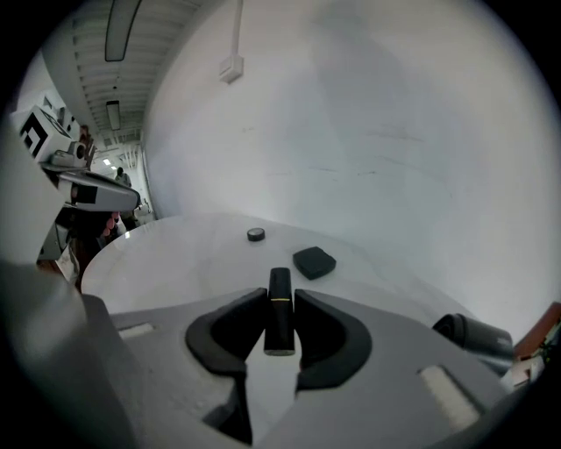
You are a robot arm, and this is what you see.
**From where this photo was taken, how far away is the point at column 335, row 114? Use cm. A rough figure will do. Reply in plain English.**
That's 24 centimetres.

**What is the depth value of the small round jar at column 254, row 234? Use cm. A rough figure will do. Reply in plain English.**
Approximately 35 centimetres.

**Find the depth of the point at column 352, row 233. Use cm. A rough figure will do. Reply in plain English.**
Close to 32 centimetres.

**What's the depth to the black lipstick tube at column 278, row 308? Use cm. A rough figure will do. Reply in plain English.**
Around 10 centimetres.

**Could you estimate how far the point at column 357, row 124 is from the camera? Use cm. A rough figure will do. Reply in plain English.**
It's 23 centimetres away.

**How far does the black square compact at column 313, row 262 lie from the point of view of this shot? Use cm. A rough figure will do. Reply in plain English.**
Depth: 24 centimetres.

